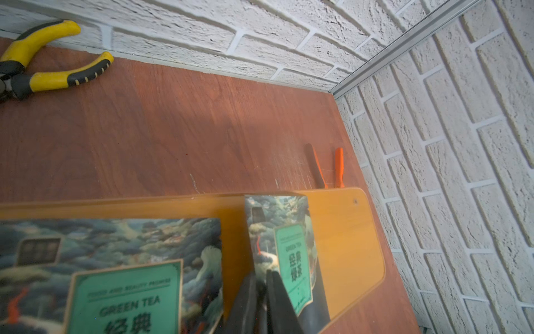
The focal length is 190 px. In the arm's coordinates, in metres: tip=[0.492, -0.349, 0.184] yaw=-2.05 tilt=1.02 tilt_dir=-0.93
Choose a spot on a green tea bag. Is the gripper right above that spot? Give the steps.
Green tea bag: at (284, 248)
Spot straight below the gripper: (243, 275)
Gap right in the image ≈ 0.014 m
Gap up in the image ≈ 0.013 m
Image right, in the arm's axes = (cos(yaw), sin(yaw)) = (cos(-2.05), sin(-2.05)) = (-0.461, -0.887)
Image up, in the arm's axes = (-sin(yaw), cos(yaw)) = (0.887, -0.461)
Move = gap right · image right + gap up · image up = 0.014 · (-0.461, -0.887) + 0.013 · (0.887, -0.461) = (0.005, -0.018) m
New position = tip + move = (0.492, -0.349) + (0.005, -0.018) = (0.497, -0.367) m
Distance to move = √(0.005² + (-0.018)²) = 0.019 m
Lined up (within 0.02 m)? 0.019 < 0.02, so yes
